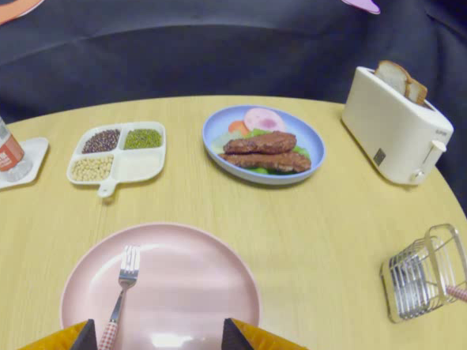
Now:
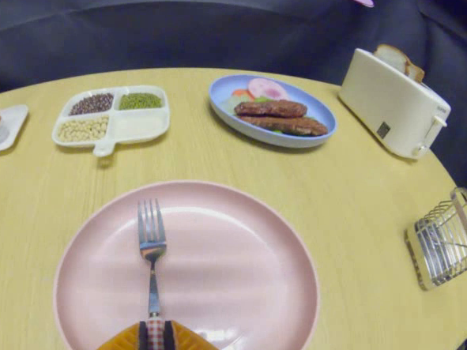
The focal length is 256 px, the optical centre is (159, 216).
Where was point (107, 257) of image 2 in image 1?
[100, 283]
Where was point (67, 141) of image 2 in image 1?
[78, 180]
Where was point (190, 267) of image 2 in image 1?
[161, 292]
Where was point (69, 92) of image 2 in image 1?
[84, 127]
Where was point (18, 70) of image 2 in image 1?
[40, 97]
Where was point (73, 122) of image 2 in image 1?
[84, 161]
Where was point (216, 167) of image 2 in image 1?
[199, 205]
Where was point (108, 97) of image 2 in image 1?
[116, 134]
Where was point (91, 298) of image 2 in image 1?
[86, 309]
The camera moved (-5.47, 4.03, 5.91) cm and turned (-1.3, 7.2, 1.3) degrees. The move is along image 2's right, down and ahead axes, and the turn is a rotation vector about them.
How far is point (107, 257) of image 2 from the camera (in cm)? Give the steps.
In image 1: (100, 283)
Lens distortion: too large to triangulate
Depth ≈ 20.6 cm
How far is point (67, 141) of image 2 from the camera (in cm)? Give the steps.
In image 1: (78, 180)
Lens distortion: too large to triangulate
Depth ≈ 29.2 cm
